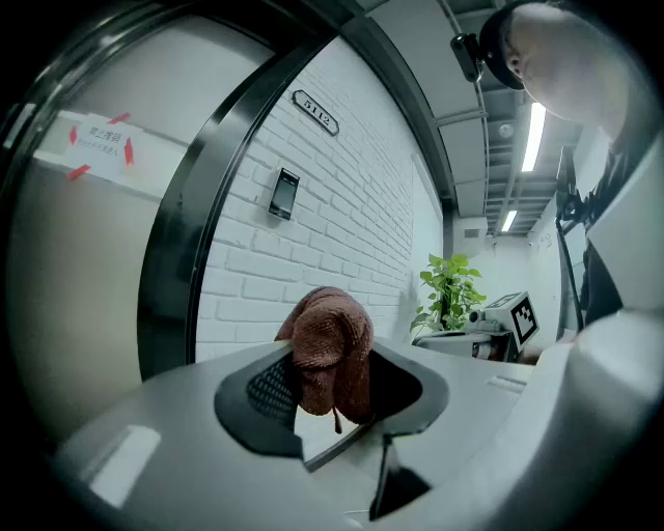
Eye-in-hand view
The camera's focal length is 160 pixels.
Taking depth into account, what's the distance between the keypad at x=283, y=194 and the cloth at x=330, y=353? (in inches) Answer in a sentence.
=> The direct distance between the keypad at x=283, y=194 and the cloth at x=330, y=353 works out to 17.7 inches.
Tell me how far into the scene the keypad at x=283, y=194 sits, measured from the camera. (in inches) Answer in a sentence.
=> The distance from the camera to the keypad at x=283, y=194 comes out to 16.7 inches.
between the point at x=417, y=260 and the cloth at x=330, y=353 which is further from camera
Answer in a sentence.
=> Of the two, the point at x=417, y=260 and the cloth at x=330, y=353, the farther is the point at x=417, y=260.
State how much farther from the camera the point at x=406, y=261 is than the point at x=248, y=306. (in inches) Answer in a sentence.
=> Relative to the point at x=248, y=306, the point at x=406, y=261 is further back by 33.5 inches.
